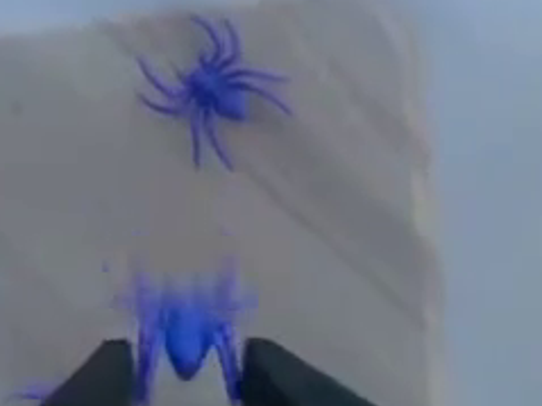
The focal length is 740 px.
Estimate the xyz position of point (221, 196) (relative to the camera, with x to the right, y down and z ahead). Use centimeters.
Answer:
(-1.2, -0.1, 17.3)

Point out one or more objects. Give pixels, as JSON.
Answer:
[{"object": "blurred purple spider", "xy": [180, 327]}]

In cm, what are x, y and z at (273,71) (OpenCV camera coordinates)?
(0.0, -3.0, 17.4)

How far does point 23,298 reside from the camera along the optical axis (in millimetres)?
168

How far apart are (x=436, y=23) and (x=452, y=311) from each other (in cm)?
6.6

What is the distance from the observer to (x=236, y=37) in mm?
173

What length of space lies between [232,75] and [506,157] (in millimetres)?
65

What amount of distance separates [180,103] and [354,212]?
0.157 feet

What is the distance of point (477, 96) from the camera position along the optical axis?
0.181m

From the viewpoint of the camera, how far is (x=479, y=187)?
18.1cm

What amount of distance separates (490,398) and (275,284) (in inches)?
2.26

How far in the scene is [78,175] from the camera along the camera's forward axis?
0.555ft

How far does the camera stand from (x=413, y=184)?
0.588 ft

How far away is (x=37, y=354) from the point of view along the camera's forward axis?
169 millimetres

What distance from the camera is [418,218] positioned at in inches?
7.07
